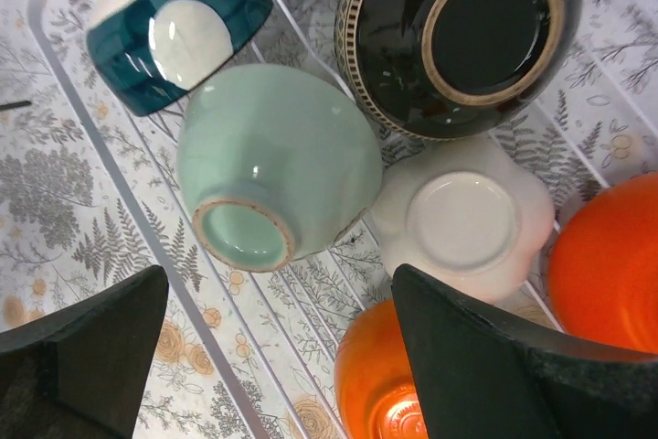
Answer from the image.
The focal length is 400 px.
Prompt: Once the photo is flipped top to bottom, which side of the frame holds the dark patterned bowl at <448, 63>, right or left?
(A) left (B) right
Response: (B) right

Prompt: If something struck the orange bowl at <607, 260> on its left as seen in the photo, would the orange bowl at <607, 260> move toward the edge or the middle of the frame?
(A) the middle (B) the edge
Response: (B) the edge

Prompt: Suppose a camera move to centre the dark patterned bowl at <448, 63> is too large. Which side of centre will the dark patterned bowl at <448, 63> end up on, right or left?
(A) right (B) left
Response: (B) left

